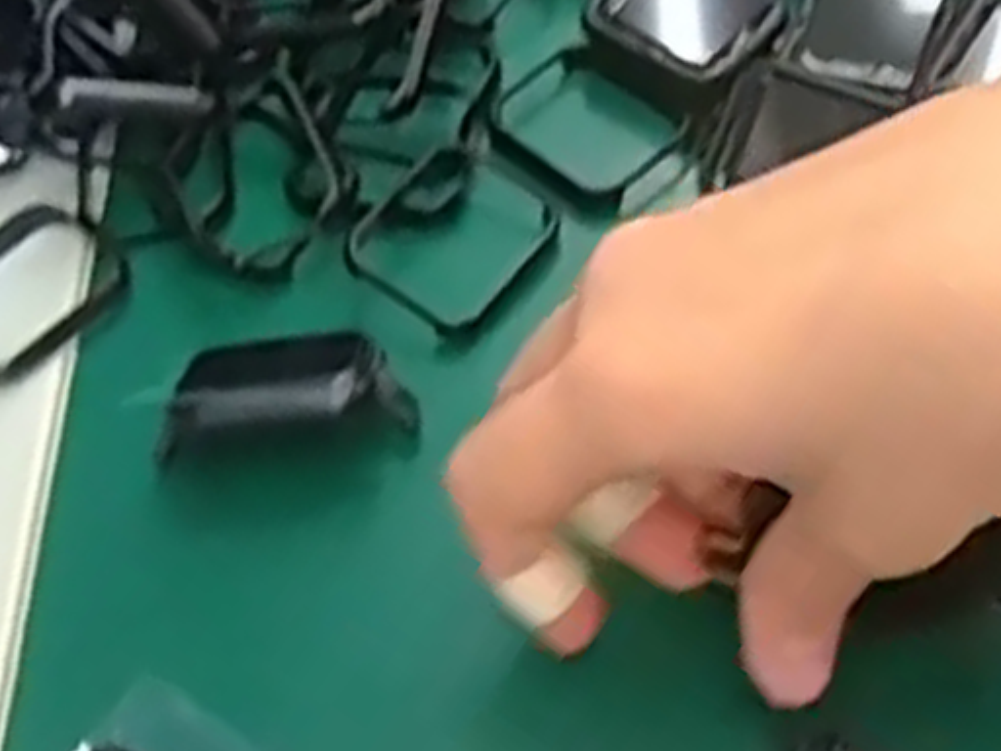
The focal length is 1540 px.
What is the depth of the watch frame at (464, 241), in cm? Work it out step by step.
Opposite edges: (506, 174), (394, 303)
True span ≈ 3.9 cm
Span in the image = √((506 - 394)² + (303 - 174)²) = 171 px
Distance from the camera = focal length · true span / span in the image = 1540 · 3.9 / 171 = 35.1 cm
